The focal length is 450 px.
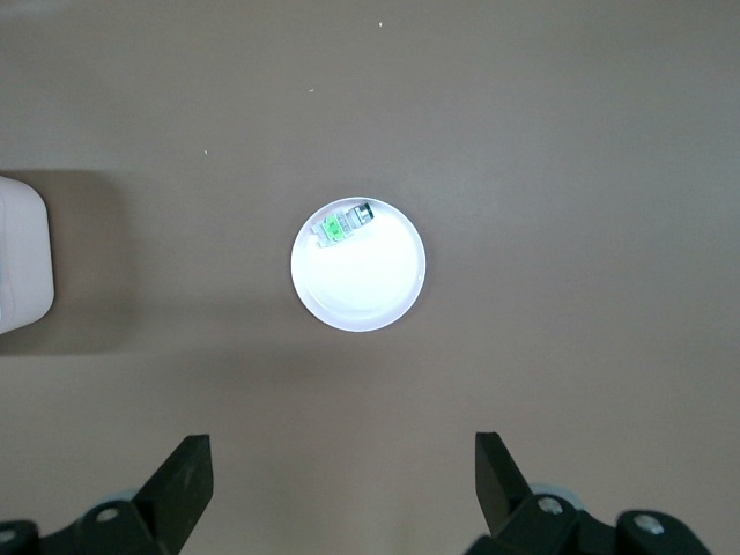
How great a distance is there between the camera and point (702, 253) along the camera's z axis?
63.7cm

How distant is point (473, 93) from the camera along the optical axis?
24.03 inches

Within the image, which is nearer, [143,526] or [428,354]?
[143,526]

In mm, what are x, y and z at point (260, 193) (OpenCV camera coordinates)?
(-155, -119, 619)

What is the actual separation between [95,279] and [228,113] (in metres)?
0.298

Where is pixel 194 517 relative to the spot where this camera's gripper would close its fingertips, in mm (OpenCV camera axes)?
(-43, 12, -30)

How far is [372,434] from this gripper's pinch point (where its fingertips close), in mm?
520

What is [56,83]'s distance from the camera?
0.600 metres

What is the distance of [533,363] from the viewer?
0.649m

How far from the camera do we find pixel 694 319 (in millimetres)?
647

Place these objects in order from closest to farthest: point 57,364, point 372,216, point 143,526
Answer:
point 143,526
point 372,216
point 57,364

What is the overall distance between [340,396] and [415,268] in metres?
0.214

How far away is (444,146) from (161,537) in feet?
1.908

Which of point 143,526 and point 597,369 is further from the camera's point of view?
point 597,369

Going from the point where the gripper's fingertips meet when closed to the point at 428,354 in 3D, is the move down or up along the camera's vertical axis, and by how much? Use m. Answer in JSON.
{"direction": "down", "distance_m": 0.048}

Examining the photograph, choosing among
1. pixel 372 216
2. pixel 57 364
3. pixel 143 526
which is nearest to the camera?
pixel 143 526

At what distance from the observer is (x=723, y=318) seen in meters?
0.647

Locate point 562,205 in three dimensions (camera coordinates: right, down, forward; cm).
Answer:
(26.7, -10.4, 62.7)

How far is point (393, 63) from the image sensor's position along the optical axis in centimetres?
60.5

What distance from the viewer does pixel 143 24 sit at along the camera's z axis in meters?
0.594

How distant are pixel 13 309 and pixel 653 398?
86.3 centimetres

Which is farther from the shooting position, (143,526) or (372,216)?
(372,216)

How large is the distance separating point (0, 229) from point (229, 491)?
456 mm

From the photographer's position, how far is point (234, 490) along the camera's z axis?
0.661 metres

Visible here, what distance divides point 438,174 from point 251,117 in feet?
0.879

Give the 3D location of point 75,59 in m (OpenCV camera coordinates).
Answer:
(-0.400, -0.296, 0.597)

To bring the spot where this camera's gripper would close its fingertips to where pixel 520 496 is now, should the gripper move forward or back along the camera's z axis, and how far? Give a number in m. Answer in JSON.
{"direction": "back", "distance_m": 0.050}
